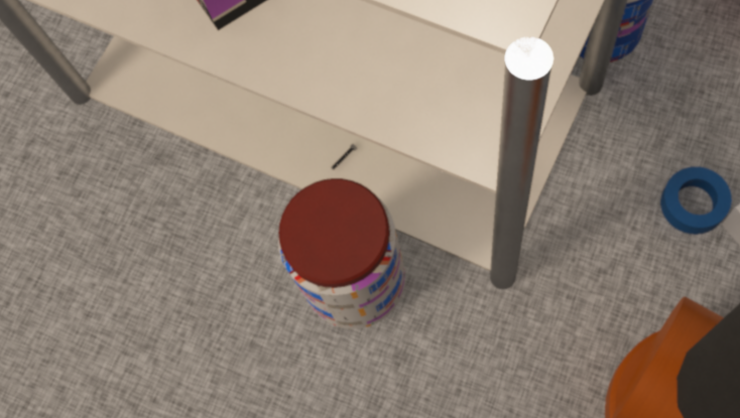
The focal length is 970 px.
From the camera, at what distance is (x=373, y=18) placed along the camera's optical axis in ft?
2.259

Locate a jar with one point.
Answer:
(343, 252)

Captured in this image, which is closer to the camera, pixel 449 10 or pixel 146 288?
pixel 449 10

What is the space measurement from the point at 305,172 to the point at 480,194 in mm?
156

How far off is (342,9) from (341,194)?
0.134m

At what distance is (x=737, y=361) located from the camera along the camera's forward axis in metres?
0.499

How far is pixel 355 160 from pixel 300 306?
5.49 inches

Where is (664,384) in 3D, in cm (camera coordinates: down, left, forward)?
(11.6, -19.6, 64.4)

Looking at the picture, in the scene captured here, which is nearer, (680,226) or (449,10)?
(449,10)

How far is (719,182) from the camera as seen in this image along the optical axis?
0.809 m

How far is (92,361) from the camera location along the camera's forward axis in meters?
0.831

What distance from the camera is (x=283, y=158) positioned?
2.856ft

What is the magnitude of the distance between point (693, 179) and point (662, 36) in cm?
14.8

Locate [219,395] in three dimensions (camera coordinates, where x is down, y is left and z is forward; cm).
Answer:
(15.6, 12.6, 81.0)

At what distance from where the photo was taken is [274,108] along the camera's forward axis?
88.8cm

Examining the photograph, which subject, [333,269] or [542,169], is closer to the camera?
[333,269]

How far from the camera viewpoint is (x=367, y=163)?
2.825 ft

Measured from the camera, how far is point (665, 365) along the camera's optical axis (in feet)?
2.110
